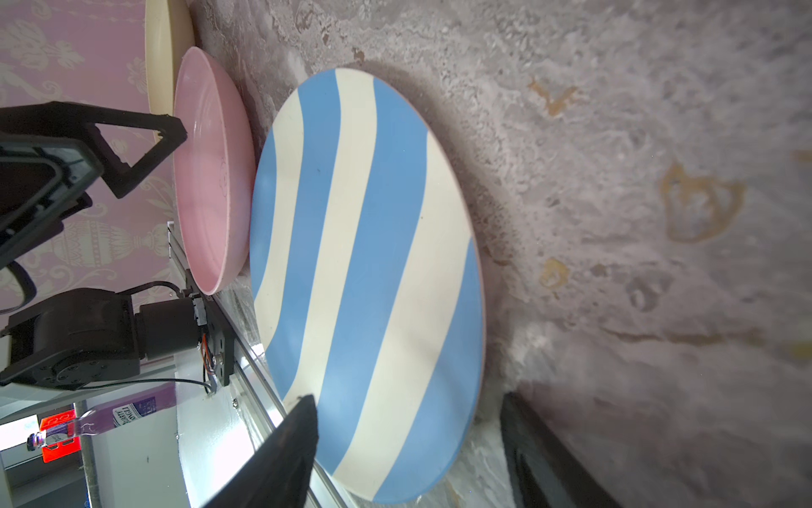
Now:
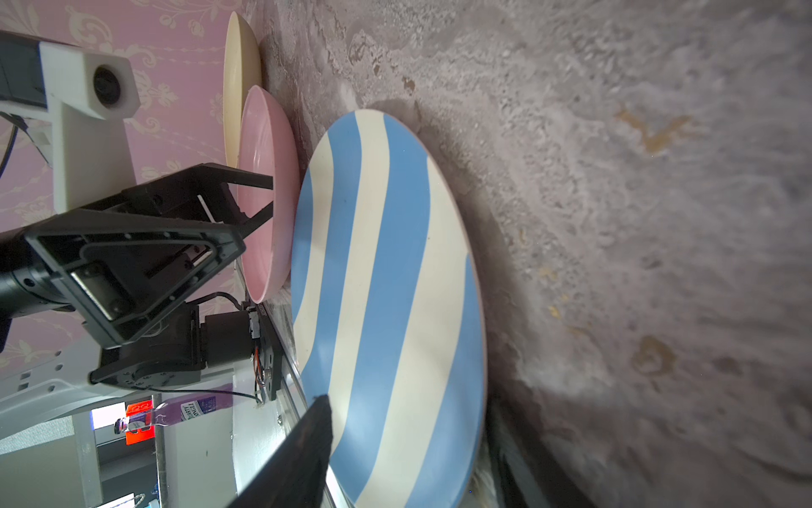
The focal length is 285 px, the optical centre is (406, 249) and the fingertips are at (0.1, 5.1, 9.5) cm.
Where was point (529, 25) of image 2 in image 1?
[463, 6]
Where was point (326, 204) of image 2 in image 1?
[293, 174]
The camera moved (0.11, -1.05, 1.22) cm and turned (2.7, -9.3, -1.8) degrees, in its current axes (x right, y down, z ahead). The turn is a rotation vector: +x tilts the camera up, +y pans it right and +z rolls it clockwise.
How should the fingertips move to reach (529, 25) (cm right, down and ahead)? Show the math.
Match in image 1: (463, 6)
Lens distortion: small, but non-square pixels can throw off triangulation
Depth by eye ~ 8.5 cm
Right of the camera ~ 3.7 cm
Down from the camera ~ -6.2 cm
From the fingertips = (right, down, depth) - fingertips = (3.7, -6.2, 8.5) - (0.1, 5.1, 9.5) = (3.6, -11.3, -1.0) cm
Between the fingers? no
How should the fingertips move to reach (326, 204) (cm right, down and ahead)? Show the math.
Match in image 1: (293, 174)
Lens distortion: small, but non-square pixels can throw off triangulation
Depth by eye ~ 19.3 cm
Right of the camera ~ -5.4 cm
Down from the camera ~ -2.8 cm
From the fingertips = (right, down, depth) - fingertips = (-5.4, -2.8, 19.3) - (0.1, 5.1, 9.5) = (-5.5, -7.9, 9.8) cm
Between the fingers? no
